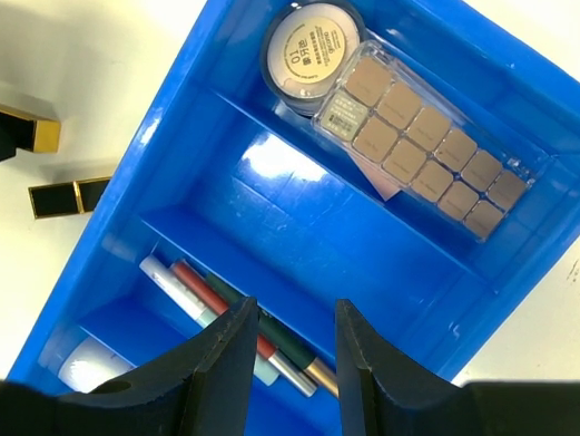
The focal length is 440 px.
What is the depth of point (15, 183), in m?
0.322
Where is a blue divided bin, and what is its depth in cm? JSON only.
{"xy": [226, 184], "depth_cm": 29.2}
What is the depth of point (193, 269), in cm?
30.2
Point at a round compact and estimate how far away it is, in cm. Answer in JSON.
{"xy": [313, 37], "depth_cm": 23.6}
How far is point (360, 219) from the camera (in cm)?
28.4
